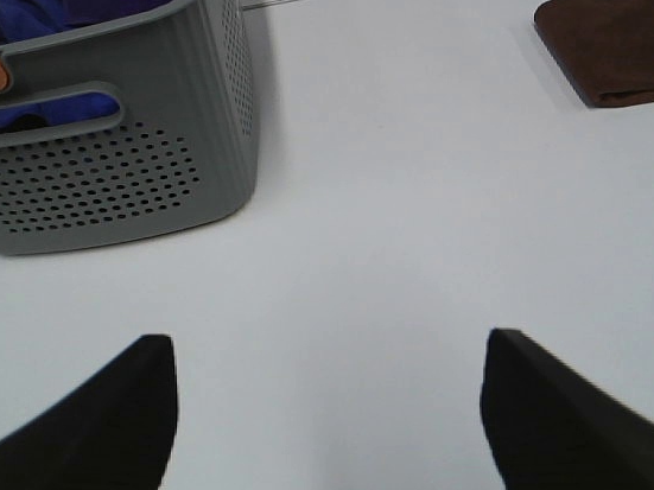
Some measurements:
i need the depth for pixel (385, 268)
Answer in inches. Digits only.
17.4
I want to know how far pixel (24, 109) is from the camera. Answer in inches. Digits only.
15.6
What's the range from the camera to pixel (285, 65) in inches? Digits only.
24.2
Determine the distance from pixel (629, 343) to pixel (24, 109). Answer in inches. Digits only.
16.9
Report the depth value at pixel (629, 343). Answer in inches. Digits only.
15.2
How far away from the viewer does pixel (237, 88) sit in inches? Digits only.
18.0
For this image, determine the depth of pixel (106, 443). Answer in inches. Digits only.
3.4
